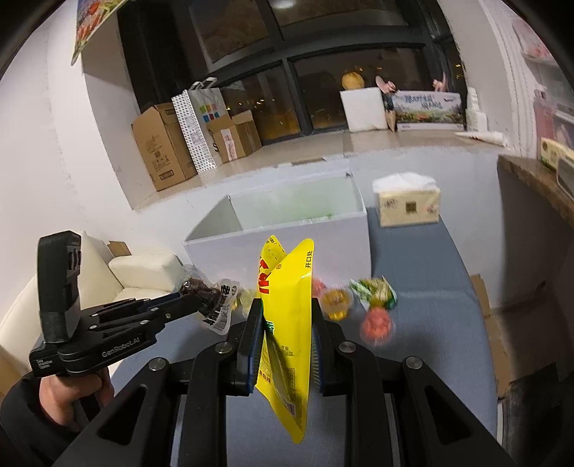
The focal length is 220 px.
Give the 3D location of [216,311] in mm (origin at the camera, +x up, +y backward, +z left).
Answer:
(-65, -212, 68)

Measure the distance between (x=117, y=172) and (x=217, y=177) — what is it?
534 millimetres

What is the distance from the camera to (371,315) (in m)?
0.239

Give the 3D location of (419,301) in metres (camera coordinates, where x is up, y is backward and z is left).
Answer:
(-0.074, -0.257, -0.188)

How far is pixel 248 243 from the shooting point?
30.5 centimetres

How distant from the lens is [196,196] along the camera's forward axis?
69.2 centimetres

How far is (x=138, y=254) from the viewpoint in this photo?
39.95 inches

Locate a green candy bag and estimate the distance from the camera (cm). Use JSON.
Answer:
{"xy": [373, 293], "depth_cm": 26.1}

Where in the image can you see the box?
[280, 230]

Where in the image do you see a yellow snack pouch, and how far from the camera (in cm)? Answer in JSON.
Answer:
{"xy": [287, 323], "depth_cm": 9.5}

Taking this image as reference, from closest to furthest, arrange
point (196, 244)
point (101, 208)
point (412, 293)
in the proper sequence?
point (412, 293)
point (196, 244)
point (101, 208)

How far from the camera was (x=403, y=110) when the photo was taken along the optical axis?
596mm

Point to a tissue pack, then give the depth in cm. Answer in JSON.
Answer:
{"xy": [407, 203], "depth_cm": 37.3}

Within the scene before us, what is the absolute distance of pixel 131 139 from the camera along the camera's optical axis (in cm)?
78.1

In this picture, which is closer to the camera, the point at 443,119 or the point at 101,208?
the point at 443,119

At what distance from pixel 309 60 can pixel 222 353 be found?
1.159m

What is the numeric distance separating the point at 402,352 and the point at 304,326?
19.7 cm

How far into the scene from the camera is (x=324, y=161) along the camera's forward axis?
52.5 cm

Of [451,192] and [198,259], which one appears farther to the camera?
[451,192]

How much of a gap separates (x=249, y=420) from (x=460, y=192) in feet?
2.228

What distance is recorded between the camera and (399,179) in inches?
14.34

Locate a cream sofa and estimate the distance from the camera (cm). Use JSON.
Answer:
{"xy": [136, 266], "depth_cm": 92.3}
